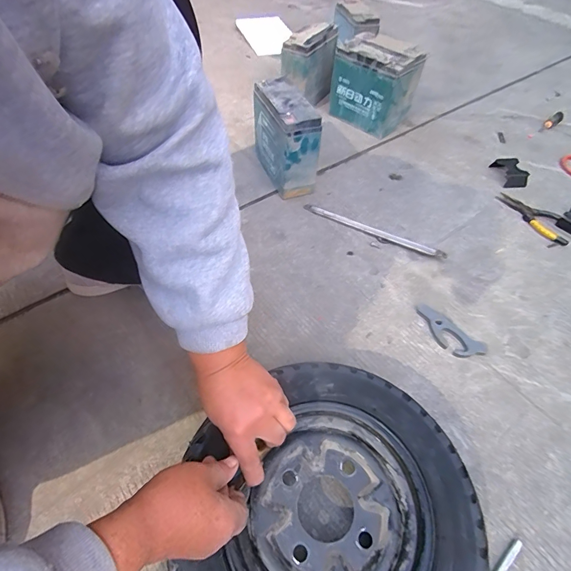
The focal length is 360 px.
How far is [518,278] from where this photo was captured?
2.164ft

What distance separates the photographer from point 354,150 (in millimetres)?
893

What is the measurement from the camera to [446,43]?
1290 mm

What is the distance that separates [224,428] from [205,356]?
2.85 inches

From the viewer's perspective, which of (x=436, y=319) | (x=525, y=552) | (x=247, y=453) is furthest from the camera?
(x=436, y=319)

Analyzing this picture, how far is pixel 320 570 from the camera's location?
35.9 centimetres

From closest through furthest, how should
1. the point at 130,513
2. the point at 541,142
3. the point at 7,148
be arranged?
the point at 7,148 < the point at 130,513 < the point at 541,142

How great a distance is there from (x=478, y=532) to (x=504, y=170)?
77.0 centimetres

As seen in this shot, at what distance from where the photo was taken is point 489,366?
1.818 ft

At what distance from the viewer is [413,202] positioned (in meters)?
0.784

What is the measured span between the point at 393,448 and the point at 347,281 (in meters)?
0.295

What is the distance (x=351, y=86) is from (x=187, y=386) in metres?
0.795

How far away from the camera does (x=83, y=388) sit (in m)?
0.511

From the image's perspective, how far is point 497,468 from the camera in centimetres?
46.4

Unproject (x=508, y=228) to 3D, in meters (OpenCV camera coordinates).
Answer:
(0.459, -0.118, 0.739)

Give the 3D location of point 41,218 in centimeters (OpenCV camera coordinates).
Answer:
(-15.9, -4.4, 23.4)

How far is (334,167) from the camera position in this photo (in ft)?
2.733

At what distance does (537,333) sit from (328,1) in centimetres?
153.1

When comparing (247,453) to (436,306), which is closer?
(247,453)

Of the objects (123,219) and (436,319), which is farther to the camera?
(436,319)

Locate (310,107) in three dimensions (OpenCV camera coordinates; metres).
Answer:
(0.046, -0.334, 0.673)

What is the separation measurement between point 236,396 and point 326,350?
227 millimetres

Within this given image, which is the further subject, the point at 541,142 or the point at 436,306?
the point at 541,142
